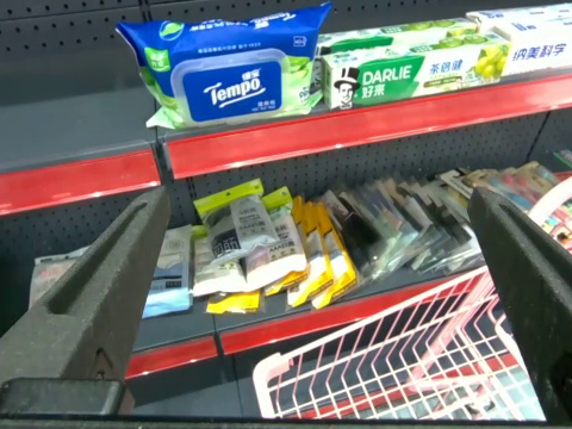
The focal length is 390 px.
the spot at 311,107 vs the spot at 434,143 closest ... The spot at 311,107
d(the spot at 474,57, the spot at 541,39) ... 10.0 centimetres
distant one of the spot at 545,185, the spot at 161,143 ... The spot at 545,185
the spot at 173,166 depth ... 41.9 centimetres
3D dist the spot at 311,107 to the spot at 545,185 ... 78.0 centimetres
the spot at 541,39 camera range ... 47.0 centimetres
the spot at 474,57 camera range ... 44.8 centimetres
